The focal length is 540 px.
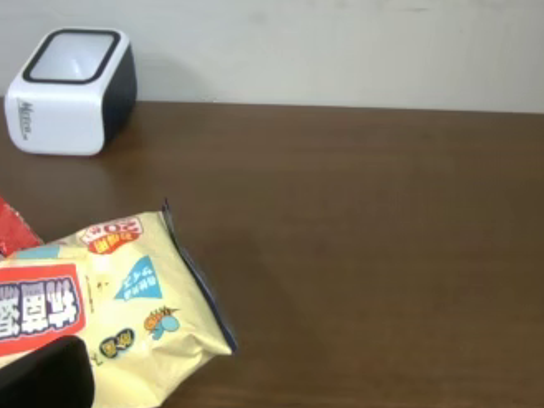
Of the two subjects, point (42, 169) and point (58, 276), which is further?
point (42, 169)

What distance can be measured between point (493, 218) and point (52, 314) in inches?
12.55

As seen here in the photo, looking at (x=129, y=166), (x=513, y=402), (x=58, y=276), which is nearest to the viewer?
(x=513, y=402)

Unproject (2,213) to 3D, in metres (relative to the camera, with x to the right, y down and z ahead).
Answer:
(-0.179, 0.006, 0.391)

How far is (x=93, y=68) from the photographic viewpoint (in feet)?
1.740

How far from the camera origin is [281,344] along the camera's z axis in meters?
0.321

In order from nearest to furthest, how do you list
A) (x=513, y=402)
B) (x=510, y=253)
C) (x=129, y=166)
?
1. (x=513, y=402)
2. (x=510, y=253)
3. (x=129, y=166)

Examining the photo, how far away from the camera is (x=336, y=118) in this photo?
589 millimetres

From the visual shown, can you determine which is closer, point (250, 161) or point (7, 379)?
point (7, 379)

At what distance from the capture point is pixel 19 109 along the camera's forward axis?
0.515 meters

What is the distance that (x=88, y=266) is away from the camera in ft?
1.045

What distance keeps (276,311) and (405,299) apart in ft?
0.275

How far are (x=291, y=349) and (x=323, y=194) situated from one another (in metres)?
0.172

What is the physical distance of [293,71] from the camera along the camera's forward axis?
1.980 ft

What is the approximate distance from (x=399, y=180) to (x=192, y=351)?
0.859 feet

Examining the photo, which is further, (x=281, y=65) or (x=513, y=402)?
(x=281, y=65)

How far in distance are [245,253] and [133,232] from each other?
89 millimetres

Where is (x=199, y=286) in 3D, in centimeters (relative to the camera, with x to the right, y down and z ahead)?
(-3.8, 4.5, 30.6)

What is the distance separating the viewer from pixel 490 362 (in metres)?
0.299

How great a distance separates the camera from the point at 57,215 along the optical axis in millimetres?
446

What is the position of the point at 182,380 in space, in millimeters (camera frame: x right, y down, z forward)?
(-44, 90, 290)

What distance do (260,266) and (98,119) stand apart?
22.9cm

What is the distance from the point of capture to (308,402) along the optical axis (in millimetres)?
287
